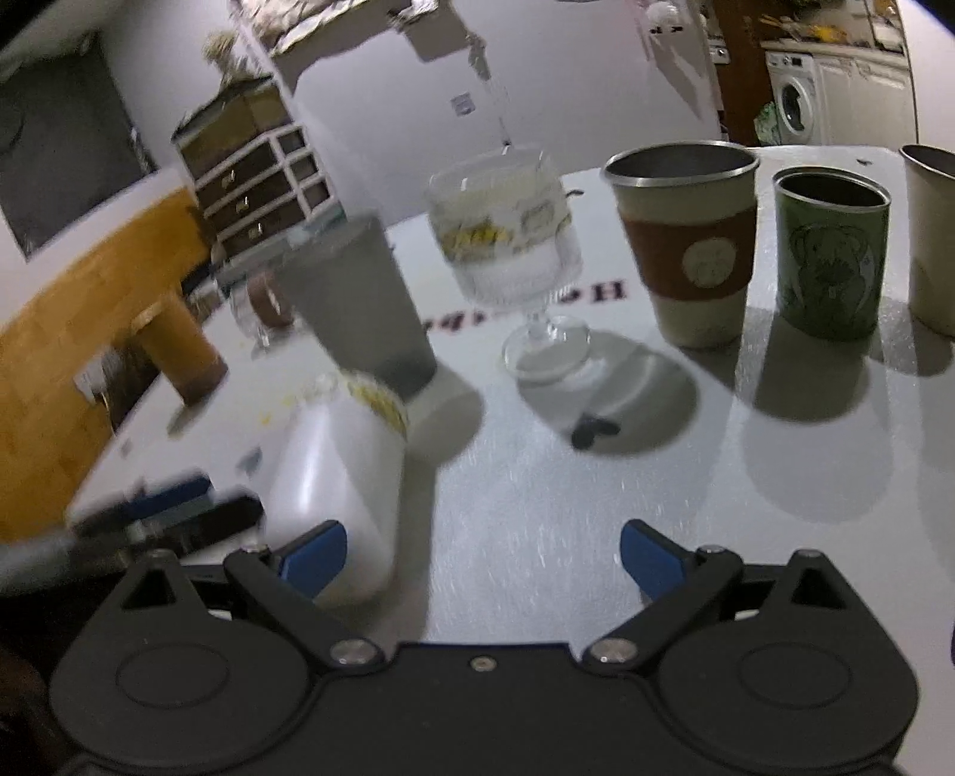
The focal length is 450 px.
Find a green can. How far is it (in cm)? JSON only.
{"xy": [830, 213], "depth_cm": 15.1}
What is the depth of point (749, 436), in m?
0.18
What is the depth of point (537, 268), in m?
0.21
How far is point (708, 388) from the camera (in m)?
0.21
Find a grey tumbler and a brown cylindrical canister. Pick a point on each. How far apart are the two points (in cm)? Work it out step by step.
Grey tumbler: at (343, 281), depth ≈ 22.7 cm
Brown cylindrical canister: at (167, 329), depth ≈ 38.5 cm
Gap in the image plane ≈ 27.0 cm
Depth gap = 38.5 − 22.7 = 15.8 cm
Straight-line distance = √(gap in the image plane² + depth gap²) = √(27.0² + 15.8²) = 31.3 cm
